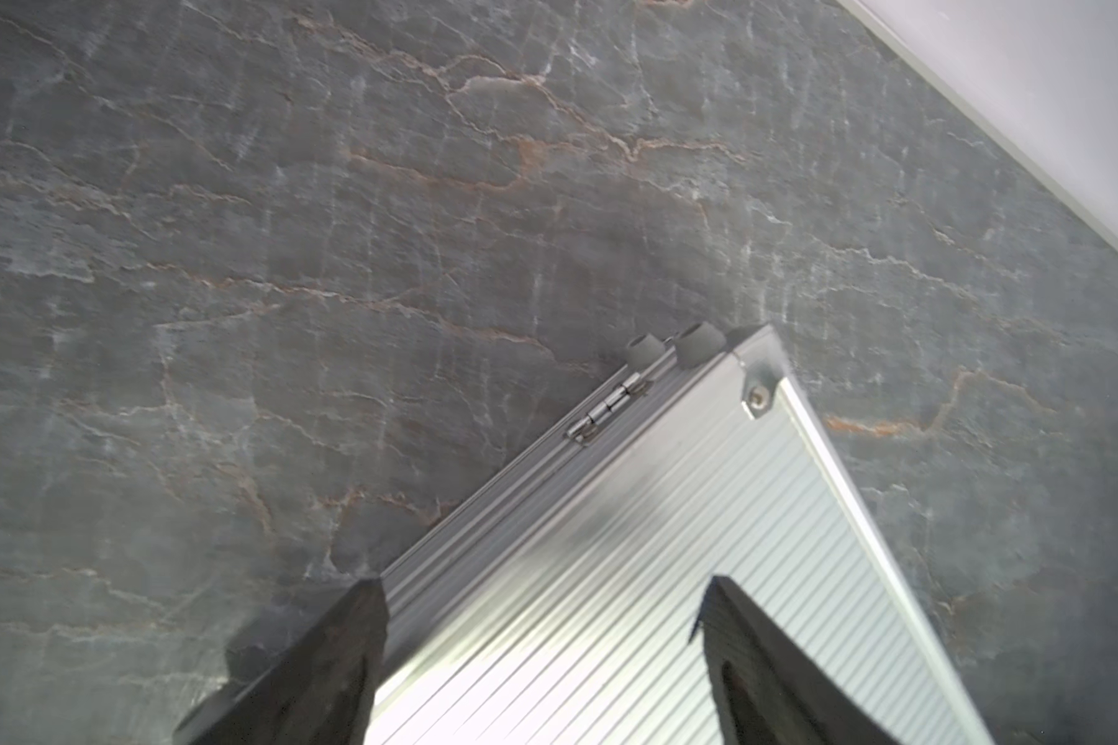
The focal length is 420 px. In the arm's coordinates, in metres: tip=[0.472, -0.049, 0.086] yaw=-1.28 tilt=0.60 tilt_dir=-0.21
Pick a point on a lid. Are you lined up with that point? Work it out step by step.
Lid: at (642, 581)
Spot straight below the gripper: (519, 578)
Error right in the image ≈ 0.037 m
Error up in the image ≈ -0.005 m
Image right, in the arm's axes = (cos(yaw), sin(yaw)) = (cos(-1.28), sin(-1.28)) = (0.287, -0.958)
Image up, in the arm's axes = (-sin(yaw), cos(yaw)) = (0.958, 0.287)
Move = error right × image right + error up × image up = 0.037 × (0.287, -0.958) + (-0.005) × (0.958, 0.287) = (0.006, -0.037) m
Target = tip + move = (0.472, -0.049) + (0.006, -0.037) = (0.478, -0.086) m
Length of the move = √(0.006² + (-0.037)²) = 0.037 m
Lined up (within 0.02 m)? 0.037 ≥ 0.02, so no
